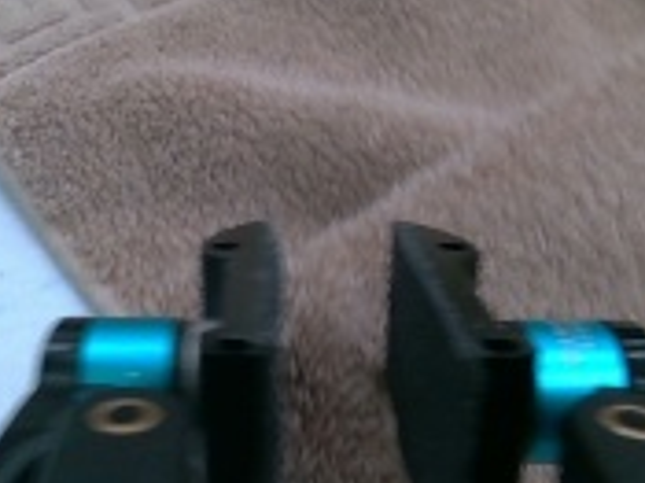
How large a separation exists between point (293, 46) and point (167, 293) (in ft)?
0.268

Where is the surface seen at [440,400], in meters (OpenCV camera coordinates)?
(0.012, 0.017, 0.087)

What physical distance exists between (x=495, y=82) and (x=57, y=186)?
0.109 metres

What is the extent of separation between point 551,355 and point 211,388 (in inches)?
1.34

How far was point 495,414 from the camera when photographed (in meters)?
0.080

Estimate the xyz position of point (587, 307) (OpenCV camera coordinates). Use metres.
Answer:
(0.046, 0.012, 0.144)

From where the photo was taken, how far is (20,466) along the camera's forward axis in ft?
0.226

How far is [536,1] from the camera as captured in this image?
0.712 feet

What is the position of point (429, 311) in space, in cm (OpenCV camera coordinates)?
(1.2, 0.8, 9.1)

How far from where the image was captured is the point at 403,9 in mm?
212

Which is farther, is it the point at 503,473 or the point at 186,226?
the point at 186,226

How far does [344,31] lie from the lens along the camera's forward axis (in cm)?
21.1

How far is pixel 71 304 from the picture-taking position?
0.163 metres

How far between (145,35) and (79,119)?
1.42 inches

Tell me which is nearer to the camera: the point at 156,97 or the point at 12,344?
the point at 12,344

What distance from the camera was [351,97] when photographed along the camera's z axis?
0.618 ft

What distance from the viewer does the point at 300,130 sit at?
180mm

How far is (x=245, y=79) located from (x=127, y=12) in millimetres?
49

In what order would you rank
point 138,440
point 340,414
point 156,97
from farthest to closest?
point 156,97, point 340,414, point 138,440

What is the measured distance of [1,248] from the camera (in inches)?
6.70

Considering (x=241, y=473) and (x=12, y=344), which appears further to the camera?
(x=12, y=344)

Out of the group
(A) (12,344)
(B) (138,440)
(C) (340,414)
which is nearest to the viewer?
(B) (138,440)

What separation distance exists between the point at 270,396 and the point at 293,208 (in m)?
0.096
